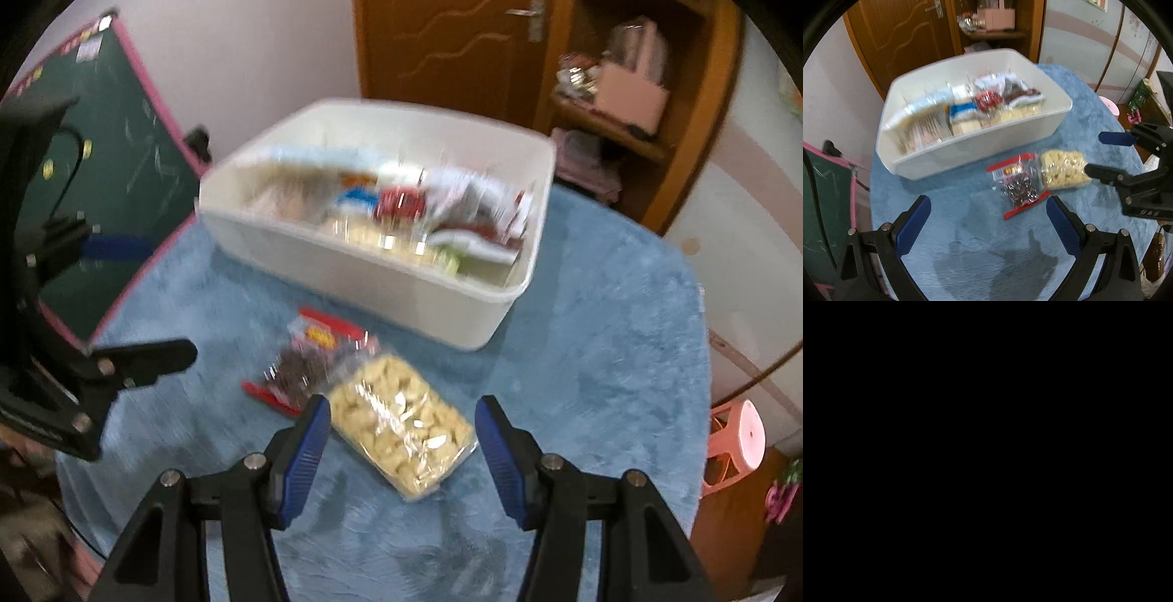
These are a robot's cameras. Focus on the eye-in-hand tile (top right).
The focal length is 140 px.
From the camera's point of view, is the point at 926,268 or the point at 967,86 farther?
the point at 967,86

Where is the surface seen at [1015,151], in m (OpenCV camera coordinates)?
(0.049, -0.009, 0.241)

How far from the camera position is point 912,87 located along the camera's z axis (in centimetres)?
30.3

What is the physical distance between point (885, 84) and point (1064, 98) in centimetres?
151.3

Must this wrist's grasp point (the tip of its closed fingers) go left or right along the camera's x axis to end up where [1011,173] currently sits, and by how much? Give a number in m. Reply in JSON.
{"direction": "right", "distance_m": 0.038}

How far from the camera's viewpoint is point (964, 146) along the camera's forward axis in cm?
18.9

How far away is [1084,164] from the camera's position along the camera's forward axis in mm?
190

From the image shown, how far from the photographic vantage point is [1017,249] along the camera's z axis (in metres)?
0.168

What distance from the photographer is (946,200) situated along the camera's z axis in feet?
0.686

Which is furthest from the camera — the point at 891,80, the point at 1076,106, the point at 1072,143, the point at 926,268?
the point at 891,80

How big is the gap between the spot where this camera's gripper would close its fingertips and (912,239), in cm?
7.8

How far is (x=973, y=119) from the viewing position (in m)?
0.263

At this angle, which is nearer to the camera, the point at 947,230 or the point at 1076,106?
the point at 947,230

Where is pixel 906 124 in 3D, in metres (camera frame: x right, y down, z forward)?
(-0.149, -0.059, 0.230)

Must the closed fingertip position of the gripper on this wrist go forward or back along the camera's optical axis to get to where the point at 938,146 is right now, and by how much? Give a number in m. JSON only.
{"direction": "forward", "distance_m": 0.041}

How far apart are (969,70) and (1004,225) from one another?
0.359 meters

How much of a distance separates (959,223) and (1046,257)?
14.1 centimetres

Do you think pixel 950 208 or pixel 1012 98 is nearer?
pixel 950 208

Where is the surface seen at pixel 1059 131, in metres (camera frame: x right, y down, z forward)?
(0.143, -0.049, 0.254)

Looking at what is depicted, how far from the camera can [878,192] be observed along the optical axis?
0.218 metres

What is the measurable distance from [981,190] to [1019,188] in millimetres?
57

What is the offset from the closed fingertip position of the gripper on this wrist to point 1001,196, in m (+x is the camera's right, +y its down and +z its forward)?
(0.021, 0.024, 0.077)

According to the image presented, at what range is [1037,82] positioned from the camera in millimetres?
262

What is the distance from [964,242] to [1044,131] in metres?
0.217

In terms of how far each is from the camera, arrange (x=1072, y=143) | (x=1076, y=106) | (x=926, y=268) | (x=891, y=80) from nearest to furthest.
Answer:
(x=926, y=268)
(x=1072, y=143)
(x=1076, y=106)
(x=891, y=80)

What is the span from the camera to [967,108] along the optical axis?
26.7 centimetres

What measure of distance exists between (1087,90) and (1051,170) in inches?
13.39
